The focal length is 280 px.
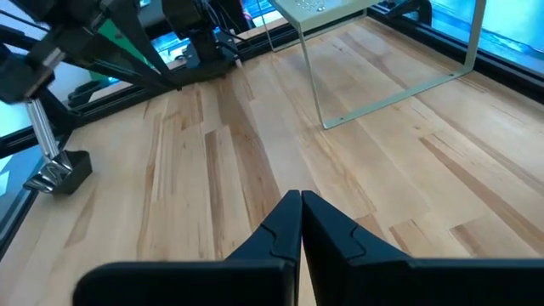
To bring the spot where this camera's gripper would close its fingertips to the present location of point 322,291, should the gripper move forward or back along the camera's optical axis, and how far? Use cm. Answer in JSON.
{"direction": "back", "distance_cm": 3.4}

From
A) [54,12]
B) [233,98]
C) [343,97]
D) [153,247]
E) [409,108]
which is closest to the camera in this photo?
[54,12]

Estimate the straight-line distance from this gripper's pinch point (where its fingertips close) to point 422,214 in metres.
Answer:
0.21

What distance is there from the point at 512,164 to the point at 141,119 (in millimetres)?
602

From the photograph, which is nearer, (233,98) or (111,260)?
(111,260)

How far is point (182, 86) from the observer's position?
626 mm

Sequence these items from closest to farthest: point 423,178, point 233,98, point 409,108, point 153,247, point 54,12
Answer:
point 54,12
point 423,178
point 153,247
point 409,108
point 233,98

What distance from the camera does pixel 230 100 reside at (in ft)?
1.71

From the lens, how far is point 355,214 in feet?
0.93

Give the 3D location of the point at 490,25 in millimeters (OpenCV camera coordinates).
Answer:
(1549, -922, 1984)

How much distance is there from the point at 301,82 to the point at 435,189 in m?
0.30

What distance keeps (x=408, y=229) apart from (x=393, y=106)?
189 millimetres

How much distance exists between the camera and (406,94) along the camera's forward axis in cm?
39.2

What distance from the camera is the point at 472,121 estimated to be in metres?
0.33

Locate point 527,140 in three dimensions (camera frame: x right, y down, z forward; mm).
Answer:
(264, -13, 288)

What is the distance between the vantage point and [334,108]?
0.42 meters

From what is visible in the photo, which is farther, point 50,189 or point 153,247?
point 50,189

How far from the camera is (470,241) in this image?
0.771 ft

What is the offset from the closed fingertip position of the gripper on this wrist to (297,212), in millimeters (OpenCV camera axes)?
(-4, -1, -27)

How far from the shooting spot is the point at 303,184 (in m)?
0.33

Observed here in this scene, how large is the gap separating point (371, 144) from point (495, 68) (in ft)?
0.65

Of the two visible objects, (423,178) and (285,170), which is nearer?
(423,178)

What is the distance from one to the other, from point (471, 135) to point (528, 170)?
0.209ft

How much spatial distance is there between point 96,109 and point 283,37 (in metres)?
0.46

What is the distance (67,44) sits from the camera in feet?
0.73

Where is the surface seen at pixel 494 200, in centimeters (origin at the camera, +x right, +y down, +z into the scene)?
(20.2, 4.4, 25.4)

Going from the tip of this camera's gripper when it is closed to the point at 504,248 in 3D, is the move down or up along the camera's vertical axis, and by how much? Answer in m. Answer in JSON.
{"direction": "down", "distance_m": 0.060}
